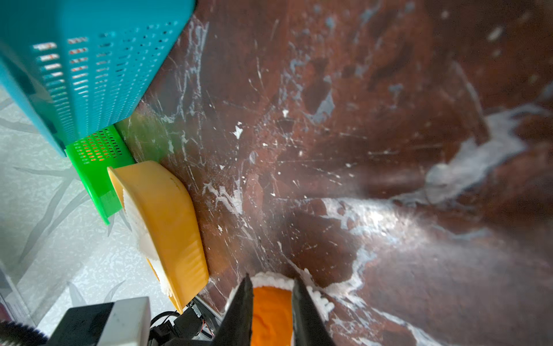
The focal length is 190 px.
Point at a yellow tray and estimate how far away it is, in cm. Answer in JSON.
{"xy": [158, 192], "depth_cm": 24.8}
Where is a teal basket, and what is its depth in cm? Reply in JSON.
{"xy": [83, 52], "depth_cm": 11.1}
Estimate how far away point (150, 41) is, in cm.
14.1
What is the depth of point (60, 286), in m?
0.591
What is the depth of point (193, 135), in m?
0.211
